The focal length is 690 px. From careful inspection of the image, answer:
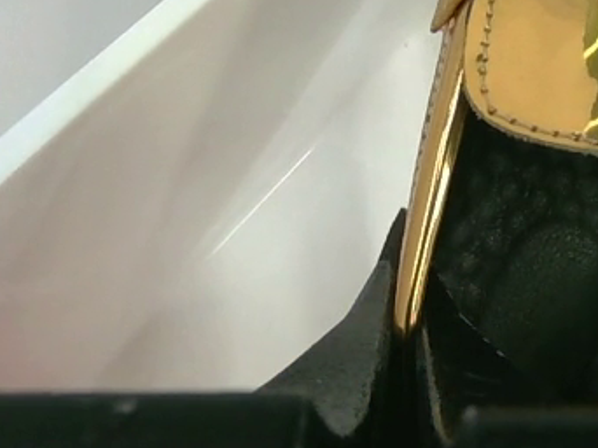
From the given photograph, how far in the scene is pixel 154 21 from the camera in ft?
0.547

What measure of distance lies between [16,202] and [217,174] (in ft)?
0.376

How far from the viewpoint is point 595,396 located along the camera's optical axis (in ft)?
0.440

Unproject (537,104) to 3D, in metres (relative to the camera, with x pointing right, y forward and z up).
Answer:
(0.031, 0.085, 0.016)

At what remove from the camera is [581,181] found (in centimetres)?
13.8

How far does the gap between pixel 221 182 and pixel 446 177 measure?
190mm

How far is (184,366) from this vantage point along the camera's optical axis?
0.979ft

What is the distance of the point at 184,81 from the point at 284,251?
0.455ft

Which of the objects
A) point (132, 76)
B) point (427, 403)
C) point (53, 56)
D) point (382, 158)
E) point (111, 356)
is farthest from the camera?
point (53, 56)

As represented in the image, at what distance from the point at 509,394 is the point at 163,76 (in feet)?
0.426

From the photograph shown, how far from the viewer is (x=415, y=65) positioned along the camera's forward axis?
1.174ft

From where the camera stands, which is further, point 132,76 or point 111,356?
point 111,356

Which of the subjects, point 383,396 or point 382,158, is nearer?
point 383,396

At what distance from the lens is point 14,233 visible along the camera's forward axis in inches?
6.90

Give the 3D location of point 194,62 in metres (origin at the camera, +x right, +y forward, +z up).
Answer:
(-0.027, 0.188, 0.044)

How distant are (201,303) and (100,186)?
0.120 m

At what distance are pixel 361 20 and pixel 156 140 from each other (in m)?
0.125

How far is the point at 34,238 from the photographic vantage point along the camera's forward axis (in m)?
0.184

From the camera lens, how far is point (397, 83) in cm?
35.2

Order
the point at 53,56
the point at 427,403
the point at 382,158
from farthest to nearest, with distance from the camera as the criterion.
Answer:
the point at 53,56, the point at 382,158, the point at 427,403

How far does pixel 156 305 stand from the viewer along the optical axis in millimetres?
303

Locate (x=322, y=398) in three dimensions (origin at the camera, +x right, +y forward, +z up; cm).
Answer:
(0.3, 8.0, -2.0)
